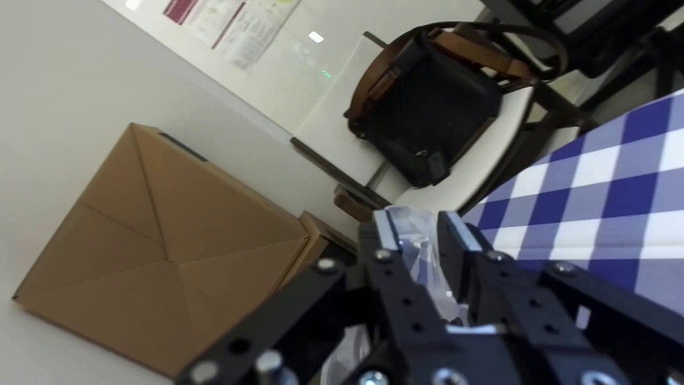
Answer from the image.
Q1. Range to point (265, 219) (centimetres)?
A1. Its depth is about 104.6 cm.

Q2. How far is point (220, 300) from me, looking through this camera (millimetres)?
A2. Depth: 1058 mm.

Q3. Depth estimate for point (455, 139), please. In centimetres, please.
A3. Somewhere near 107.1 cm.

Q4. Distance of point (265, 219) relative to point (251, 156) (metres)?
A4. Straight line: 0.339 m.

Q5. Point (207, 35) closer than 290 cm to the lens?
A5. Yes

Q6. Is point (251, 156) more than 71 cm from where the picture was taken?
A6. Yes

